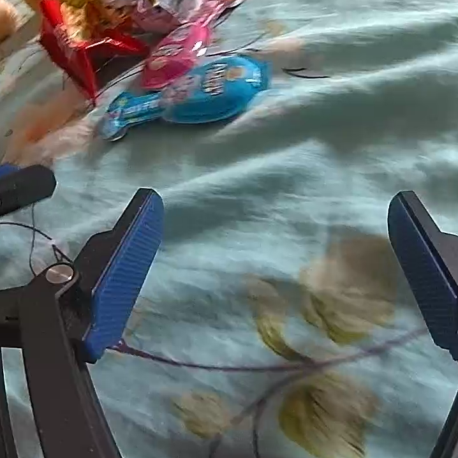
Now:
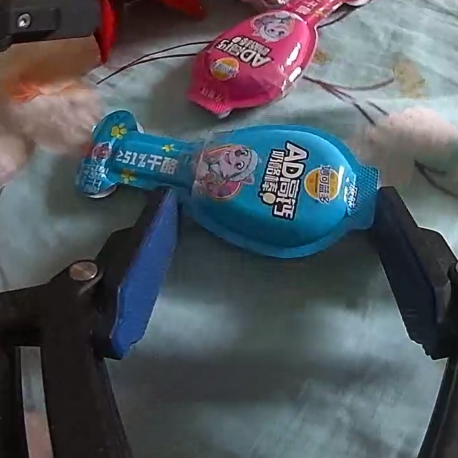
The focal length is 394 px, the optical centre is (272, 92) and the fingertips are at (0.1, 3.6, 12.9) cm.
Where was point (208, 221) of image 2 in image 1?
[178, 118]
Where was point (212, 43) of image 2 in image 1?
[148, 56]
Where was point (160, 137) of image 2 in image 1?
[144, 96]
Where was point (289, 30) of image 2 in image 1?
[191, 31]
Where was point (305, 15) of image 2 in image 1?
[201, 22]
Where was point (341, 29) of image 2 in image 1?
[228, 22]
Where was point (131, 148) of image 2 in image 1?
[131, 106]
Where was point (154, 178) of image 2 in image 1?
[146, 113]
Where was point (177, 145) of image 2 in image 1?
[154, 95]
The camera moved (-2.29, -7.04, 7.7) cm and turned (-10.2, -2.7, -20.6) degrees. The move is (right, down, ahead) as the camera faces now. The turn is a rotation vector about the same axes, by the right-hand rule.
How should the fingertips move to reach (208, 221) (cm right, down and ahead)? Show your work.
Match in image 1: (178, 118)
Lens distortion: small
Corrected for the turn = (178, 118) rotated by (10.2, 2.7, 20.6) degrees = (206, 18)
Disparity in y = 18 - 221 = -203 px
Pixels from centre = 18 - 92 = -74 px
Depth = (focal length · move down - pixels from centre · move ahead) / disparity = (394 · (-7.04) - (-74) · 7.7) / (-203) = (-2773.76 - (-569.8)) / (-203) = -2203.96 / (-203) = 10.9 cm
Right of the camera ≈ -1.8 cm
Down from the camera ≈ 3.7 cm
Offset = (right, down, depth) - fingertips = (-1.8, 3.7, 10.9) - (0.1, 3.6, 12.9) = (-1.9, 0.1, -2.0) cm
Would the fingertips close on that exact spot? yes
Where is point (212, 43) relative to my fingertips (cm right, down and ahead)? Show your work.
Match in image 1: (148, 56)
Lens distortion: small
Corrected for the turn = (148, 56) rotated by (10.2, 2.7, 20.6) degrees = (197, -54)
Disparity in y = -54 - 43 = -97 px
Pixels from centre = -54 - 92 = -146 px
Depth = (focal length · move down - pixels from centre · move ahead) / disparity = (394 · (-7.04) - (-146) · 7.7) / (-97) = (-2773.76 - (-1124.2)) / (-97) = -1649.56 / (-97) = 17.0 cm
Right of the camera = (x - centre x) · depth / focal length = (212 - 272) · 17.0 / 394 = -2.6 cm
Down from the camera = (y - centre y) · depth / focal length = (43 - 92) · 17.0 / 394 = -2.1 cm
Offset = (right, down, depth) - fingertips = (-2.6, -2.1, 17.0) - (0.1, 3.6, 12.9) = (-2.7, -5.7, 4.1) cm
Would the fingertips close on that exact spot? no
